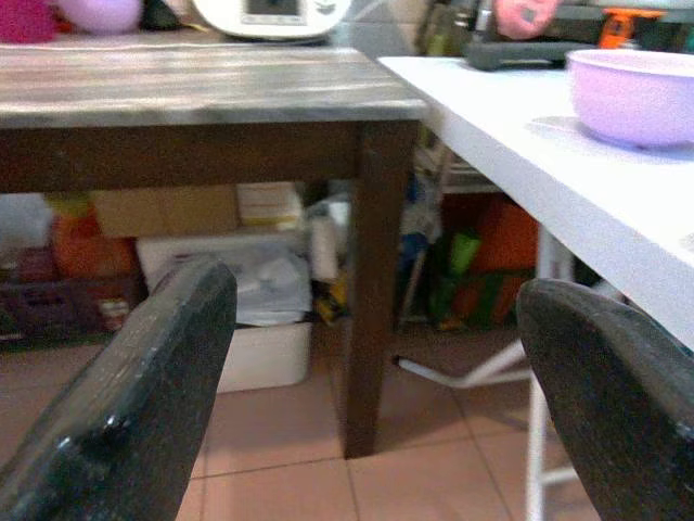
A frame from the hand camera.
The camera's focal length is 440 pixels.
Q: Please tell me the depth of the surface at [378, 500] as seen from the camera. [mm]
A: Close to 817 millimetres.
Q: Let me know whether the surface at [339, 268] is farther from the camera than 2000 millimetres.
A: no
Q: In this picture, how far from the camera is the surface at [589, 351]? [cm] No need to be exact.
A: 8 centimetres or so.
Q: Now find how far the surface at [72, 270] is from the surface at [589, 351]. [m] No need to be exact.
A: Just about 1.14 metres.
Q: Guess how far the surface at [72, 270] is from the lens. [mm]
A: The depth is 996 millimetres.
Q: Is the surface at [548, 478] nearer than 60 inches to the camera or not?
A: yes
